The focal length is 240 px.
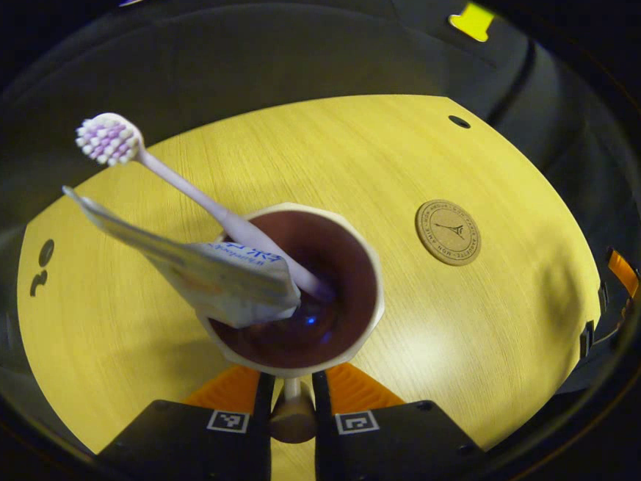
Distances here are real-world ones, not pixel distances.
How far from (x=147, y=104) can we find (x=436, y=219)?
397 mm

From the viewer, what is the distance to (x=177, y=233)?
0.21 metres

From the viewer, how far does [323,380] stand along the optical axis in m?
0.09

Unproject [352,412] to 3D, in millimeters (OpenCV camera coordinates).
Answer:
(15, 73, 66)

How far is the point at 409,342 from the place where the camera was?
0.18 m

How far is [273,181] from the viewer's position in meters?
0.25

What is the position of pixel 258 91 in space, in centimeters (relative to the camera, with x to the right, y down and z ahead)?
(-8.3, -25.0, 27.0)

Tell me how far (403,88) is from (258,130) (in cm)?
32.5

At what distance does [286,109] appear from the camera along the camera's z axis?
1.048 feet

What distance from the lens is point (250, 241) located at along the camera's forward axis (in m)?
0.10

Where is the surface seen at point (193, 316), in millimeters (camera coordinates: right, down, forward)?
(-112, 78, 177)

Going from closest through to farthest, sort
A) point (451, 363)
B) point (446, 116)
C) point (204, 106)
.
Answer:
point (451, 363)
point (204, 106)
point (446, 116)

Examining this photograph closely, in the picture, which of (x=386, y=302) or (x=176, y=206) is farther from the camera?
(x=176, y=206)

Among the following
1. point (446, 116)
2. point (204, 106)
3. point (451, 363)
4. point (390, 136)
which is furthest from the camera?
point (446, 116)

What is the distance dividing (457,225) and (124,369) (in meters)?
0.41

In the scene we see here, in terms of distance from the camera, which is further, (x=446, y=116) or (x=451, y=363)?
(x=446, y=116)

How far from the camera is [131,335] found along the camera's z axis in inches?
6.15

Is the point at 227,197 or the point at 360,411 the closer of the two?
the point at 360,411

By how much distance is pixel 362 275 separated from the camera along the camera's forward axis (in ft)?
0.33

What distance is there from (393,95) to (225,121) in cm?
33.8

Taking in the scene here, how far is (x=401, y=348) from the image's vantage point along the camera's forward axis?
0.596ft

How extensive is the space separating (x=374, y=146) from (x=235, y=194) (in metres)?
0.20

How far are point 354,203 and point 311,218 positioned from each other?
15.4cm
